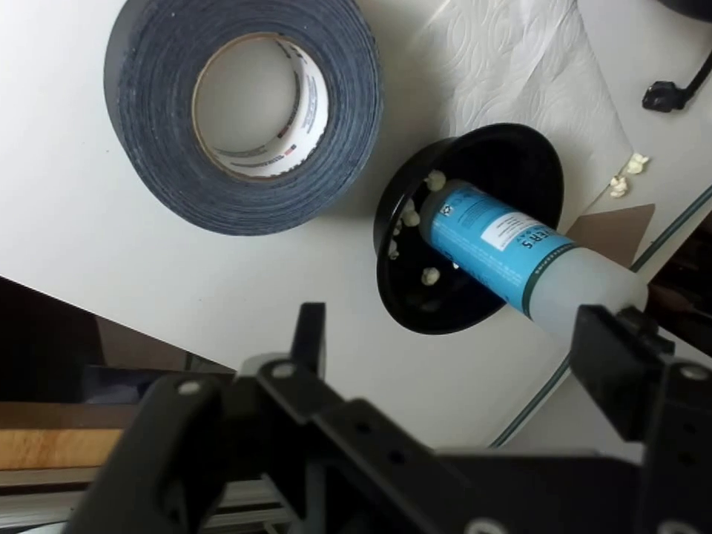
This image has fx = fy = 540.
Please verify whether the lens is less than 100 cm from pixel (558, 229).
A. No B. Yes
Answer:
B.
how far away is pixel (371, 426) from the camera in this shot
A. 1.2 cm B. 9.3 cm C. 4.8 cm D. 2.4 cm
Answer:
B.
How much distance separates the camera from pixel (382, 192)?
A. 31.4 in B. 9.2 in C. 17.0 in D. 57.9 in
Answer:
C.
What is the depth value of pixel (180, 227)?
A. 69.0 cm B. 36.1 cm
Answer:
B.
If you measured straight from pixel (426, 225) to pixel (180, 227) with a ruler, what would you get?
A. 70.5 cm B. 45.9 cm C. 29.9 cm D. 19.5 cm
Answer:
D.
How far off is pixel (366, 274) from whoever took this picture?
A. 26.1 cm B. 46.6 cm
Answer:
B.
